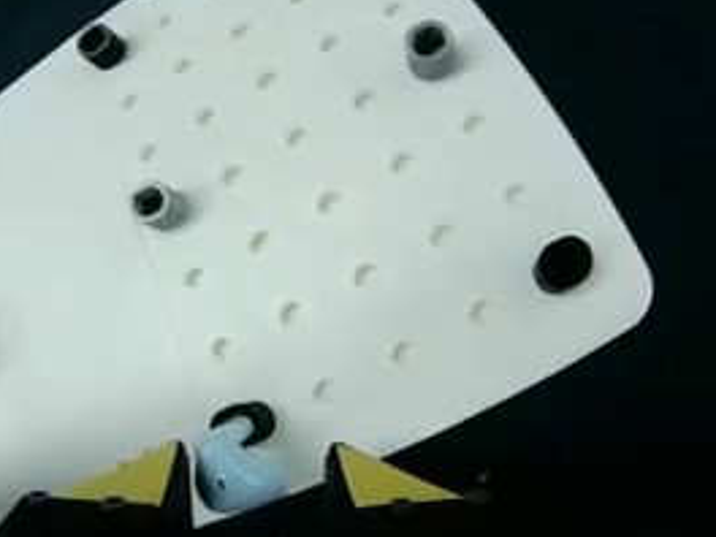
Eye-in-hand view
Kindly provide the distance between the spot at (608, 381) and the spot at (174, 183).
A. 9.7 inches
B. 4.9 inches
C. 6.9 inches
B
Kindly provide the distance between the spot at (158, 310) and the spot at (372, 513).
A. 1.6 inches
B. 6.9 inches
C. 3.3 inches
C
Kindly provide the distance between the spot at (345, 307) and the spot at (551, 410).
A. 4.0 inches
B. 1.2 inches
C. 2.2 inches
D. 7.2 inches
C
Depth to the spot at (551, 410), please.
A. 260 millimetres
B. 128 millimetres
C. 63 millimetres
B
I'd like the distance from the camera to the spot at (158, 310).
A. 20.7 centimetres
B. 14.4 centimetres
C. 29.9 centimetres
B
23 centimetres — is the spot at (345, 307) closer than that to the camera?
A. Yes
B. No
A
